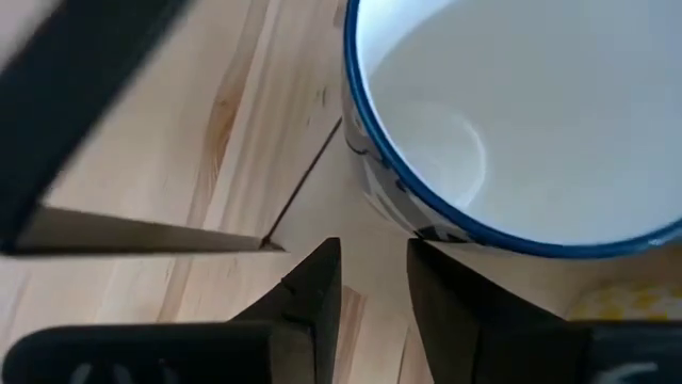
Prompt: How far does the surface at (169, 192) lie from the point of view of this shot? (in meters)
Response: 0.208 m

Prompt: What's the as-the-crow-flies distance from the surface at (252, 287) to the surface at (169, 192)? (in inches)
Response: 3.0 in

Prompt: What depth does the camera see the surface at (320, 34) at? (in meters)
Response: 0.228 m

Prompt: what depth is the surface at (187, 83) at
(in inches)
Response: 8.6 in

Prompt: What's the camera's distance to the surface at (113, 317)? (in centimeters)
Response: 19.6 cm

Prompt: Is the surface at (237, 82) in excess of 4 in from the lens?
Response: yes

